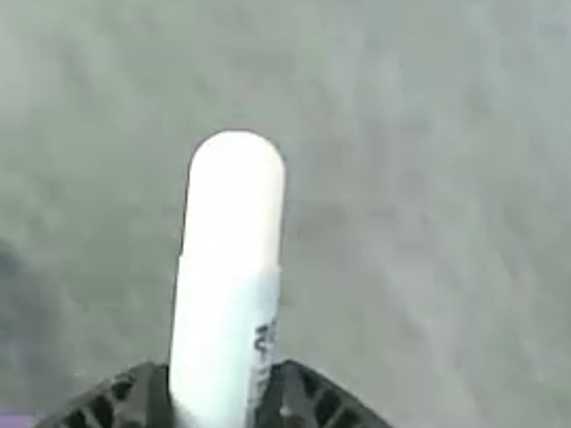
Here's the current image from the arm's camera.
Which sits closer to the camera, the surface at x=167, y=28 or the marker seen at x=222, y=323, in this frame?
a. the marker seen at x=222, y=323
b. the surface at x=167, y=28
a. the marker seen at x=222, y=323
Please tell me the depth of the surface at x=466, y=222 as seen from the camera.
a. 20 centimetres
b. 13 centimetres
c. 43 centimetres
d. 29 centimetres
d. 29 centimetres
Guess how far the surface at x=445, y=11 is from the lens.
a. 31 centimetres
b. 56 centimetres
c. 98 centimetres
d. 18 centimetres
a. 31 centimetres
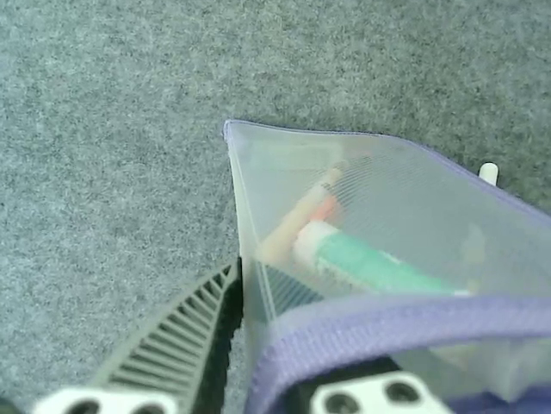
Which sits closer to the camera, the surface at x=346, y=316 or the pouch seen at x=387, y=191, in this frame?
a. the surface at x=346, y=316
b. the pouch seen at x=387, y=191
a. the surface at x=346, y=316
Please tell me the depth of the surface at x=136, y=159 as seen from the camera.
a. 43 centimetres
b. 27 centimetres
b. 27 centimetres
Guess how far the surface at x=27, y=31 is from the lens.
a. 27 centimetres
b. 58 centimetres
a. 27 centimetres
